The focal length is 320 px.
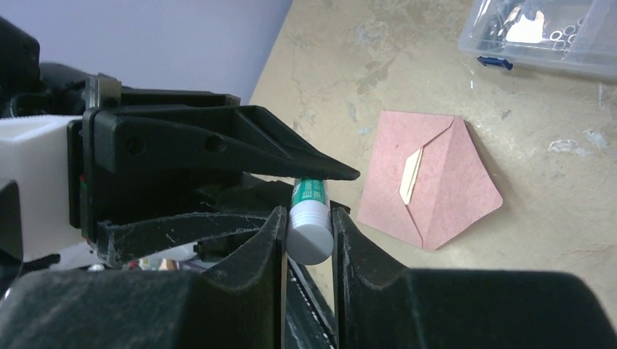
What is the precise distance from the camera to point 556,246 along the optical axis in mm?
292

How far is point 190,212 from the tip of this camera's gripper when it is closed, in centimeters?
6.0

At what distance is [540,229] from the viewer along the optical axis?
30.1 centimetres

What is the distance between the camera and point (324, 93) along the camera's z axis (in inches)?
21.24

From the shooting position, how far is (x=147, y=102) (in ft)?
0.486

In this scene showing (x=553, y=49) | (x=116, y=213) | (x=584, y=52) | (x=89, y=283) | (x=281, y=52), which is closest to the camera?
(x=89, y=283)

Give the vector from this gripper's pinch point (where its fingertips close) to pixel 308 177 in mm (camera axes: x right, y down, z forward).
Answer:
(-1, -27, 17)

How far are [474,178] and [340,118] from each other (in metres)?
0.239

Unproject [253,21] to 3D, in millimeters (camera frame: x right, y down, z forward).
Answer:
(-128, -330, 658)

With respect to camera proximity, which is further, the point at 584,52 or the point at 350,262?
the point at 584,52

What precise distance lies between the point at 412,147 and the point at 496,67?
12.7 cm

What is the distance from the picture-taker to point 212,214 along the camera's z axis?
0.158m

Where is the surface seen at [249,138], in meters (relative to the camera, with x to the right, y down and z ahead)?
(-0.037, -0.023, 0.178)

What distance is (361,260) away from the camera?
86 millimetres

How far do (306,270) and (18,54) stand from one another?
179 mm

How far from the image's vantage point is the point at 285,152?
169mm

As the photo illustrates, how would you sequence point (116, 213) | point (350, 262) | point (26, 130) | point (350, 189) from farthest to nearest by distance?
point (350, 189), point (116, 213), point (26, 130), point (350, 262)

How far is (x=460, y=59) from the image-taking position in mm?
367

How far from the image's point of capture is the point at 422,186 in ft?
1.298

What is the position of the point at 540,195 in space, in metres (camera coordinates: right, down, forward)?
(0.219, 0.016, 0.303)

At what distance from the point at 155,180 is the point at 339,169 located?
93 millimetres

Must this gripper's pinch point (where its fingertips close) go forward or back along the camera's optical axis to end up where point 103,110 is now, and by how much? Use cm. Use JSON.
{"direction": "back", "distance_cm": 2.8}

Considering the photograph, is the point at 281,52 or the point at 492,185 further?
the point at 281,52

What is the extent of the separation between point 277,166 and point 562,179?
282 millimetres

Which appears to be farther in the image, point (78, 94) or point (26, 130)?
point (78, 94)

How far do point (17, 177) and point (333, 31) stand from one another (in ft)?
1.656

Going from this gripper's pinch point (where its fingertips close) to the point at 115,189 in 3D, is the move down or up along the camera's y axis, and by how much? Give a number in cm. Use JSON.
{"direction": "up", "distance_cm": 2.1}
